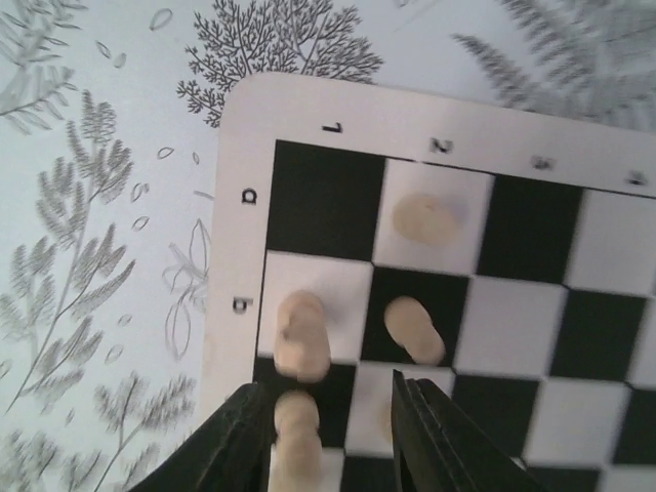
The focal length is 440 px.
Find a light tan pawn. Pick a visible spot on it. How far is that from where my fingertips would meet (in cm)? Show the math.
Where the fingertips would meet: pixel (340, 406), depth: about 9.5 cm
Light tan pawn: pixel (412, 332), depth: about 14.7 cm
Ahead = object depth - fingertip depth = 14.7 - 9.5 = 5.2 cm
Right of the fingertips: about 2.5 cm
Down from the fingertips: about -0.6 cm
Distance = sqrt(ahead^2 + right^2 + down^2) = sqrt(5.2^2 + 2.5^2 + (-0.6)^2) = 5.8 cm
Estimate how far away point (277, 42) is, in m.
0.14
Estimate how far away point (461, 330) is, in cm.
16.2
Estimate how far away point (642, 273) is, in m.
0.17
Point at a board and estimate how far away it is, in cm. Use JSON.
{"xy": [590, 291], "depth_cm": 16.4}
